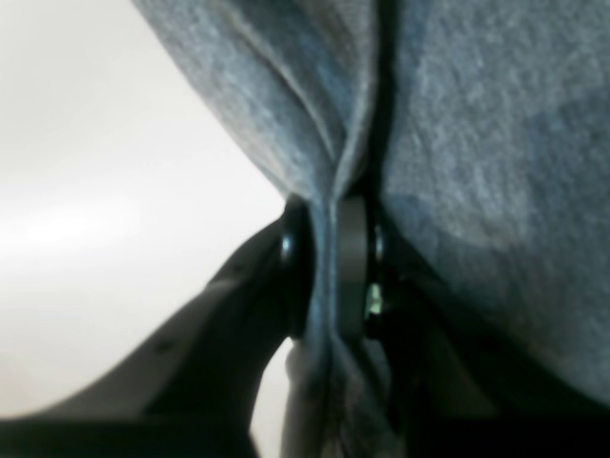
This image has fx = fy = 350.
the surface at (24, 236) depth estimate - 0.211 metres
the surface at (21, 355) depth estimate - 0.255 metres
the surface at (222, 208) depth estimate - 0.148 metres
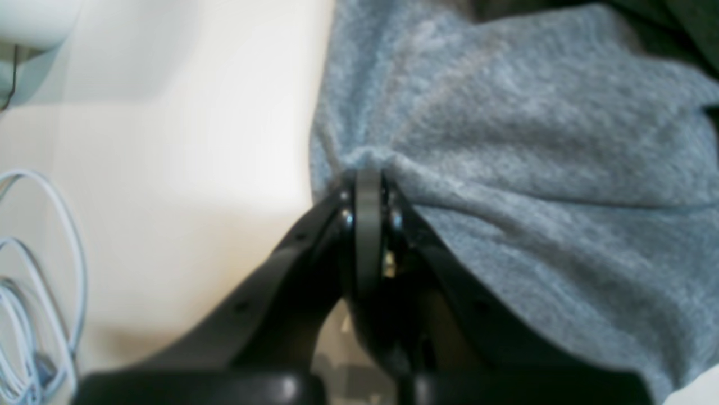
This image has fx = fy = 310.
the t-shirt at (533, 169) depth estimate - 0.116 metres
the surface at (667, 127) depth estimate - 0.102 metres
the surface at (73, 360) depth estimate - 0.169 metres
